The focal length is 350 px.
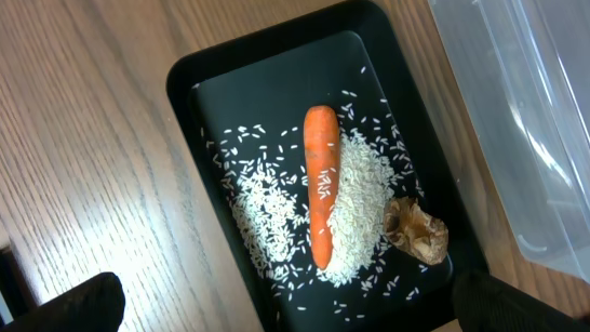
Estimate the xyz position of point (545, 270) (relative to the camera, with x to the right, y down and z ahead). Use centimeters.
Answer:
(24.3, 10.2, 34.2)

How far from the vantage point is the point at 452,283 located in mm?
325

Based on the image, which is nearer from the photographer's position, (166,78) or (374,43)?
(166,78)

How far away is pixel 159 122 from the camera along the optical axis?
298mm

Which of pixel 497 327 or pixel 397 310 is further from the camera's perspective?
pixel 397 310

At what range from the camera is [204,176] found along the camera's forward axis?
29.2cm

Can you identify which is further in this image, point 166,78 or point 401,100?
point 401,100

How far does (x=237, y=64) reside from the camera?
0.302 m

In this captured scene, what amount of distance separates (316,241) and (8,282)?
0.808ft

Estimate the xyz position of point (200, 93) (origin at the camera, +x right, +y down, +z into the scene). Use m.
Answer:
(-0.082, -0.062, 0.301)

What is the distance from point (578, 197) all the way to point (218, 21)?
1.018ft

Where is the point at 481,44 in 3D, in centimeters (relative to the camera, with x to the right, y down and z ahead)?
(15.3, -10.0, 28.8)

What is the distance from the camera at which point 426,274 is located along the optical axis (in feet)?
1.057

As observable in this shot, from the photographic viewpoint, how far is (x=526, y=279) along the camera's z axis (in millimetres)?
339

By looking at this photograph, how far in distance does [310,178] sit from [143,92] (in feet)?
0.527

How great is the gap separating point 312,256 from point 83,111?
23.0 centimetres

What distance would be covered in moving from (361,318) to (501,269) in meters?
0.145

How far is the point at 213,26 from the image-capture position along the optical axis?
1.008ft

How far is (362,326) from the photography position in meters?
0.312

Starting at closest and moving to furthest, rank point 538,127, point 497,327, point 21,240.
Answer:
point 497,327
point 538,127
point 21,240

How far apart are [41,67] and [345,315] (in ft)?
1.097

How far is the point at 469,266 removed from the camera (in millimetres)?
311

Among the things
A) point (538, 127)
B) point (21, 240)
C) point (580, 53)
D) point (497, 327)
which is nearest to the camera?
point (497, 327)
